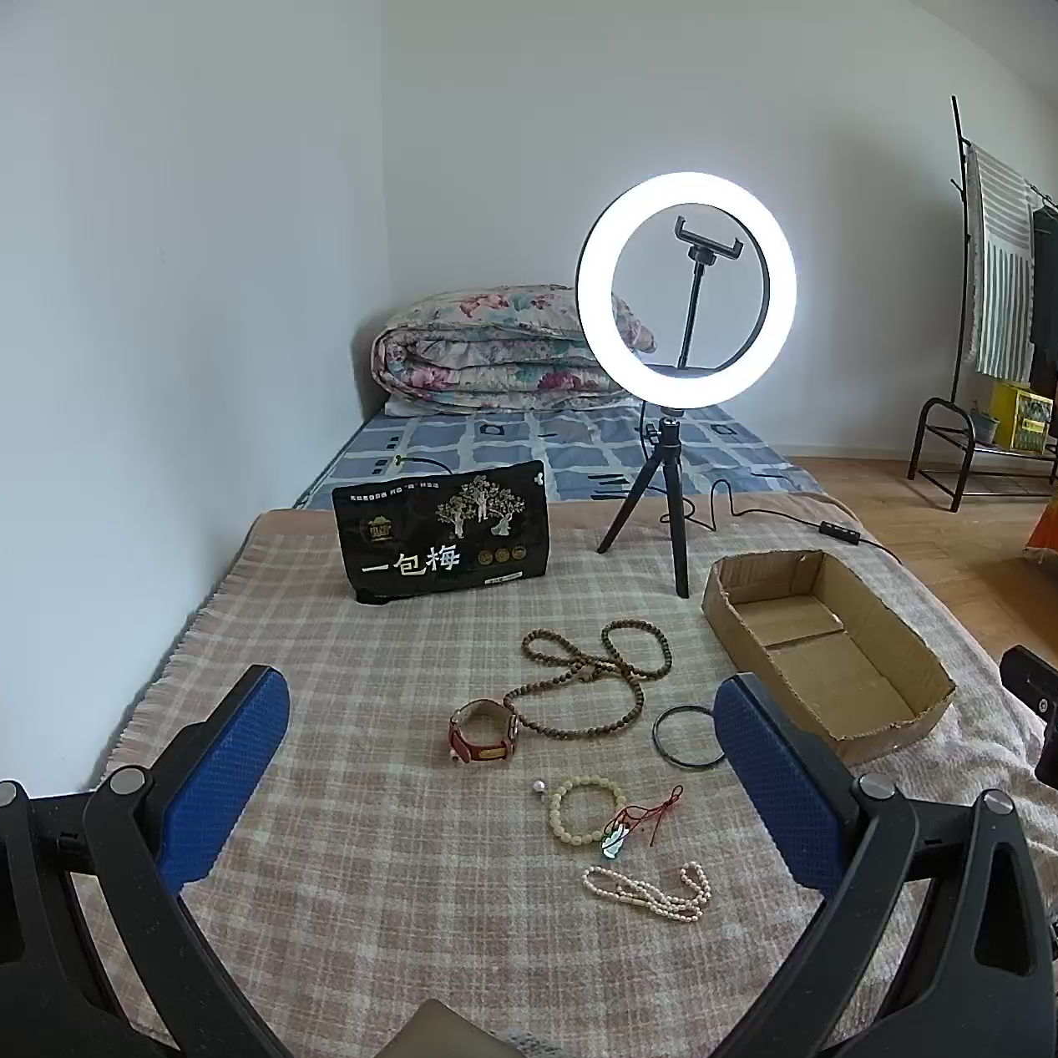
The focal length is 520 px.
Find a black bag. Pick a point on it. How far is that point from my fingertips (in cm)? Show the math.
Where the fingertips would meet: pixel (494, 661), depth ≈ 13.1 cm
Black bag: pixel (412, 533), depth ≈ 56.8 cm
Forward = object depth - fingertip depth = 56.8 - 13.1 = 43.7 cm
Right of the fingertips ≈ -9.2 cm
Down from the fingertips ≈ -2.8 cm
Straight-line distance = √(forward² + right² + down²) = √(43.7² + (-9.2)² + (-2.8)²) = 44.7 cm
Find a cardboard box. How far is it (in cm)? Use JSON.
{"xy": [797, 620], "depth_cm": 49.7}
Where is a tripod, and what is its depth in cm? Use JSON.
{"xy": [705, 250], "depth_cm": 43.1}
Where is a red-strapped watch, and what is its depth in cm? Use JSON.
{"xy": [483, 710], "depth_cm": 42.9}
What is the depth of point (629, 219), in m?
0.404
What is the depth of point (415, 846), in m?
0.317
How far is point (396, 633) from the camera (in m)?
0.537
